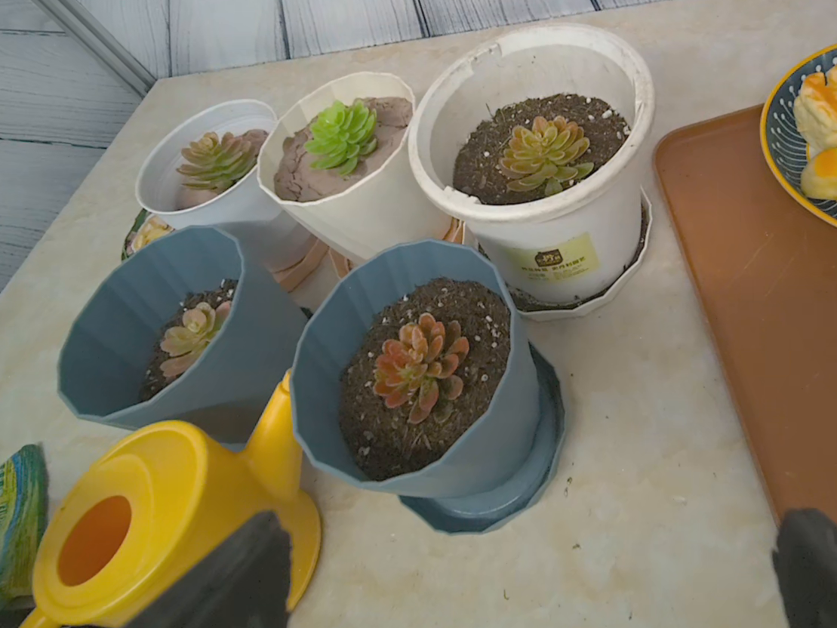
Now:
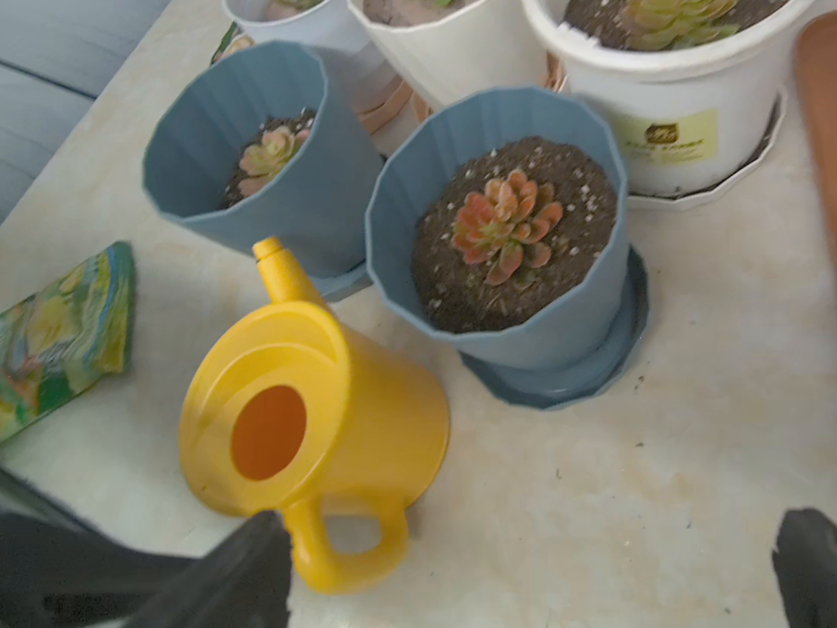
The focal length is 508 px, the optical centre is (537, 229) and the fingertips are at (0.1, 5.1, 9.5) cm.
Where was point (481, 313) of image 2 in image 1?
[408, 452]
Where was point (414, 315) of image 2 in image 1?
[342, 469]
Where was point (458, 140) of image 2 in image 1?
[371, 294]
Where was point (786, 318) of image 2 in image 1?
[684, 397]
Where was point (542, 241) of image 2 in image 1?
[455, 374]
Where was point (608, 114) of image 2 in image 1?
[500, 250]
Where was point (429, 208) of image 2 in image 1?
[351, 360]
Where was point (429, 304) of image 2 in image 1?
[358, 453]
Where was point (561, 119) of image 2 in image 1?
[460, 263]
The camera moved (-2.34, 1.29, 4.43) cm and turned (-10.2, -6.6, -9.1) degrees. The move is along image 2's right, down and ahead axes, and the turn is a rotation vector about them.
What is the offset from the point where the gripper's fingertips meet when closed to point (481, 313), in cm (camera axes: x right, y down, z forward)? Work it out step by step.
Match in image 1: (408, 452)
Lens distortion: small
With the camera's turn undone = (408, 452) rotated by (10.2, 6.6, 9.1) degrees = (450, 331)
Disparity in x = 450 − 481 = -31 px
Pixels from centre = 450 − 537 = -87 px
Depth = (focal length × move right − pixels from centre × move ahead) ÷ disparity = (508 × (-2.34) − (-87) × 4.43) ÷ (-31) = (-1188.72 − (-385.41)) ÷ (-31) = -803.31 ÷ (-31) = 25.9 cm
Right of the camera ≈ -2.9 cm
Down from the camera ≈ 4.0 cm
From the fingertips = (right, down, depth) − fingertips = (-2.9, 4.0, 25.9) − (0.1, 5.1, 9.5) = (-3.0, -1.1, 16.4) cm
Between the fingers? no
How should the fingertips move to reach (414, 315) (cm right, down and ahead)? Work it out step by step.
Match in image 1: (342, 469)
Lens distortion: small
With the camera's turn undone = (342, 469) rotated by (10.2, 6.6, 9.1) degrees = (391, 334)
Disparity in x = 391 − 414 = -23 px
Pixels from centre = 391 − 537 = -146 px
Depth = (focal length × move right − pixels from centre × move ahead) ÷ disparity = (508 × (-2.34) − (-146) × 4.43) ÷ (-23) = (-1188.72 − (-646.78)) ÷ (-23) = -541.94 ÷ (-23) = 23.6 cm
Right of the camera ≈ -5.7 cm
Down from the camera ≈ 3.7 cm
From the fingertips = (right, down, depth) − fingertips = (-5.7, 3.7, 23.6) − (0.1, 5.1, 9.5) = (-5.8, -1.4, 14.1) cm
Between the fingers? no
